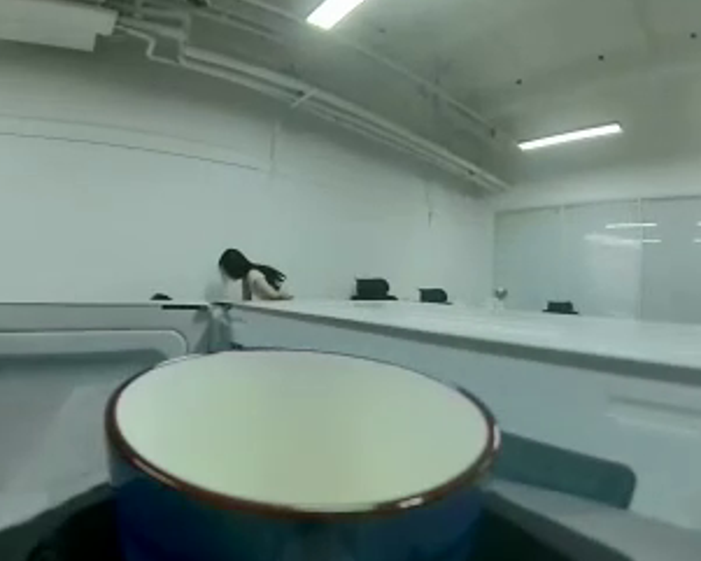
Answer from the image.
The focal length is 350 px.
Looking through the camera, pixel 82,45 is about two hundred five centimetres away.
Of pixel 64,189 and pixel 22,427, the camera is closer to pixel 22,427.
From the camera's viewpoint, the farther of pixel 555,427 and pixel 320,261 is pixel 320,261.
